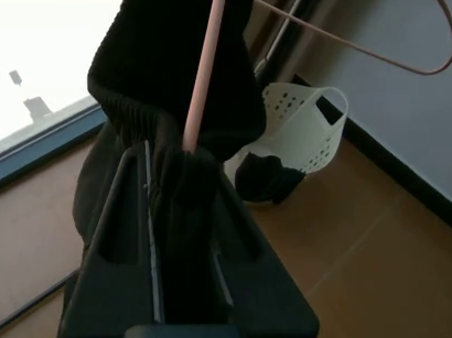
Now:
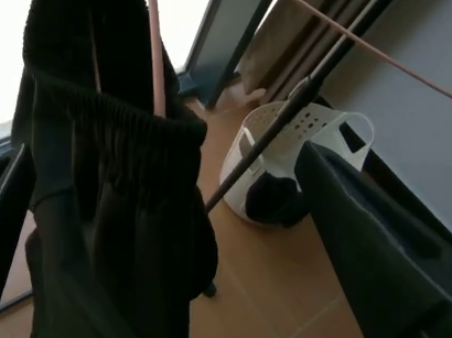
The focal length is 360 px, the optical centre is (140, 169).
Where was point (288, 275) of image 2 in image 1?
[285, 249]
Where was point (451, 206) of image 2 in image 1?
[430, 163]
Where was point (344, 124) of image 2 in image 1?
[322, 100]
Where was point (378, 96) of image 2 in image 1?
[349, 68]
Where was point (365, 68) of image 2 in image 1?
[333, 44]
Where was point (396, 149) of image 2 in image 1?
[373, 116]
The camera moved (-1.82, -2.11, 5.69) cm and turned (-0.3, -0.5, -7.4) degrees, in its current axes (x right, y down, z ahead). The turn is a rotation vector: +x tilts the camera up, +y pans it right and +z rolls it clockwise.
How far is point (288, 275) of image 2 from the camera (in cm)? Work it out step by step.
Same point in image 1: (285, 249)
Lens distortion: small
Without the rotation = (285, 249) rotated by (0.3, 0.5, 7.4) degrees = (277, 266)
Shift in x = 277 − 288 = -11 px
Pixels from centre = 277 − 140 = 137 px
Depth = (focal length × move right − pixels from centre × move ahead) ÷ shift = (360 × (-1.82) − 137 × 5.69) ÷ (-11) = (-655.2 − 779.53) ÷ (-11) = -1434.73 ÷ (-11) = 130.4 cm
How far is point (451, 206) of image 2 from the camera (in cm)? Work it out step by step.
Same point in image 1: (430, 163)
Lens distortion: too large to triangulate
Depth ≈ 133.4 cm
